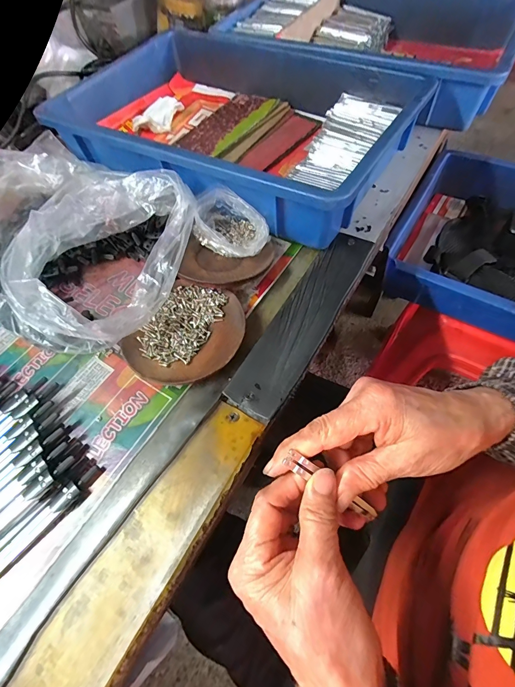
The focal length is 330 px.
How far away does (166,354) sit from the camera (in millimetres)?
307

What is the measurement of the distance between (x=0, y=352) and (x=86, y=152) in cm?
28.1

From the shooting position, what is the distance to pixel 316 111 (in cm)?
51.0

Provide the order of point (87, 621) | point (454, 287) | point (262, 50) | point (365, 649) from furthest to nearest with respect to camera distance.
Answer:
1. point (262, 50)
2. point (454, 287)
3. point (87, 621)
4. point (365, 649)

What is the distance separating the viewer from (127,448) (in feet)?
0.91

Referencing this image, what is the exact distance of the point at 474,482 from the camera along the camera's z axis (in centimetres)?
28.0

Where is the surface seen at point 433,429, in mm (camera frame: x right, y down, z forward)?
(105, 52, 199)

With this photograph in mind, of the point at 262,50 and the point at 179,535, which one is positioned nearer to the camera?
the point at 179,535

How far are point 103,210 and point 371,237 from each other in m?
0.30

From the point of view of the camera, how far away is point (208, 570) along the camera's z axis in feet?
1.29

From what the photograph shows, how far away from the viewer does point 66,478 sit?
25.8 cm

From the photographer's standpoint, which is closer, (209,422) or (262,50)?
(209,422)

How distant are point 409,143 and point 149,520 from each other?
54.5cm

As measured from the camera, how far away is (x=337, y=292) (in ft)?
1.11

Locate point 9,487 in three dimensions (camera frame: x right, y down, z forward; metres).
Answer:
(-0.186, 0.108, 0.250)

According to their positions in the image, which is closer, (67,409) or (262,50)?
(67,409)

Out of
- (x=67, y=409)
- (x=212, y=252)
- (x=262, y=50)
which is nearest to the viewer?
(x=67, y=409)

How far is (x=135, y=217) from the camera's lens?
0.37 m

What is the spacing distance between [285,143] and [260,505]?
1.556ft

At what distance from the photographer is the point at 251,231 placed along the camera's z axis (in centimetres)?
37.5

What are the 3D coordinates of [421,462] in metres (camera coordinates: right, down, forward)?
(0.100, 0.072, 0.203)

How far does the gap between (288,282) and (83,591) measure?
30.9 centimetres

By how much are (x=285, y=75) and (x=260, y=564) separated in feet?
1.97
